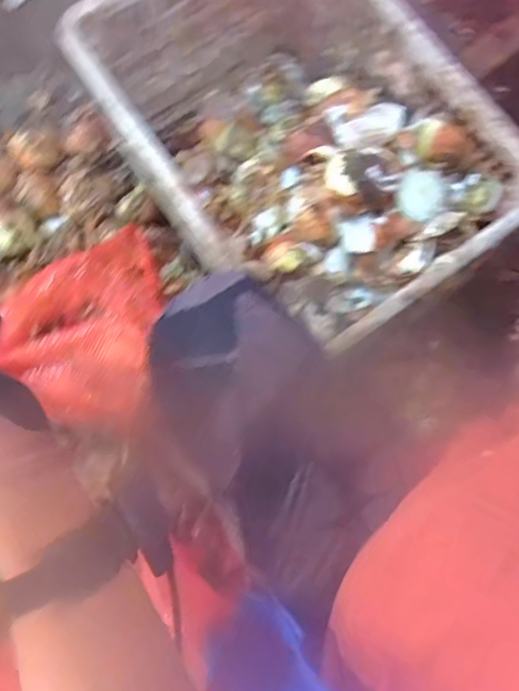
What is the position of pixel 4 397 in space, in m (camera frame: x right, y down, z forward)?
(-0.155, 0.032, 0.320)

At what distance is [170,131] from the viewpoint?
0.873 meters

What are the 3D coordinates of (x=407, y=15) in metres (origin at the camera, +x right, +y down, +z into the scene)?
(0.170, -0.376, 0.593)

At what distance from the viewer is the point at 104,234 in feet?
2.527

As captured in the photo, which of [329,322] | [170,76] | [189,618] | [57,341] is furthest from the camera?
[170,76]

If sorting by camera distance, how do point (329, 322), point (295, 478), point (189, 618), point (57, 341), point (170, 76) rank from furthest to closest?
point (170, 76) → point (57, 341) → point (329, 322) → point (295, 478) → point (189, 618)

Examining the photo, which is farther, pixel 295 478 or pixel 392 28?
pixel 392 28

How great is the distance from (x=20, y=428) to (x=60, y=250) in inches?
20.59

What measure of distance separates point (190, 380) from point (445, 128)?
446 millimetres

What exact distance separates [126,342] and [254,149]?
34.3 cm

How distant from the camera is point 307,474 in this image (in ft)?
1.220

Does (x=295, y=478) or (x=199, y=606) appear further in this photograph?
(x=295, y=478)

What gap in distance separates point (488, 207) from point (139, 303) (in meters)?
0.460

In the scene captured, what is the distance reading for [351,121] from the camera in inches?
24.98

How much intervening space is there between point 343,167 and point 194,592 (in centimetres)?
46.0

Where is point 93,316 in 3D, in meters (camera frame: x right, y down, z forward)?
(-0.230, -0.039, 0.729)

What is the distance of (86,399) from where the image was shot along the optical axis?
0.710 metres

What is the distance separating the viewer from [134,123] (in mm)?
592

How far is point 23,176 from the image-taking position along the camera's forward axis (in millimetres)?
803

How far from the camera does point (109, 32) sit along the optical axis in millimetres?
661

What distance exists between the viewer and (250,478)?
369 millimetres

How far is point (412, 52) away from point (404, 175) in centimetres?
15.9

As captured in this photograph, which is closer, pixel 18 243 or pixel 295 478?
pixel 295 478
